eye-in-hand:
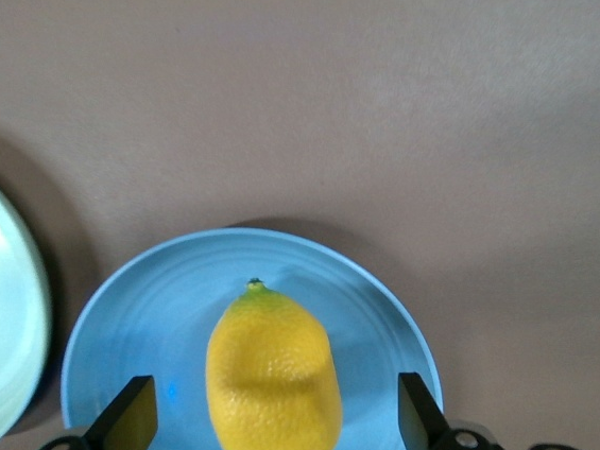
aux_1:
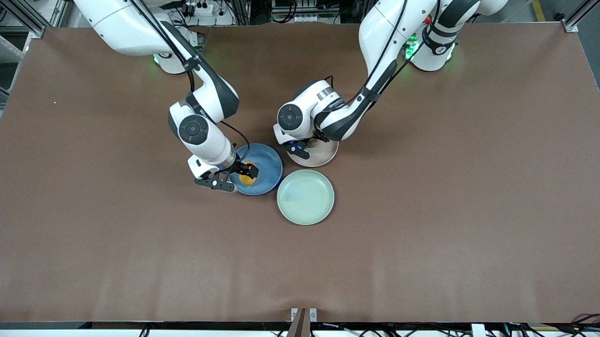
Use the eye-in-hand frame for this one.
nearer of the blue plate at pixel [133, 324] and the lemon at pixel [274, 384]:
lemon
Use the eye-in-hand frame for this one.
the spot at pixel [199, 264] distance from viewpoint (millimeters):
207
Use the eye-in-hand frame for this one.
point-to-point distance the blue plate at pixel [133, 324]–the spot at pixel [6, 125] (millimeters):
125
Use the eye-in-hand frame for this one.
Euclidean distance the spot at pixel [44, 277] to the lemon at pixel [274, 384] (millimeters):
145
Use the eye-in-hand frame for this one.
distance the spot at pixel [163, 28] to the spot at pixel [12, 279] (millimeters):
156
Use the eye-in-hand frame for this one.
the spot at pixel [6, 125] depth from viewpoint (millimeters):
219
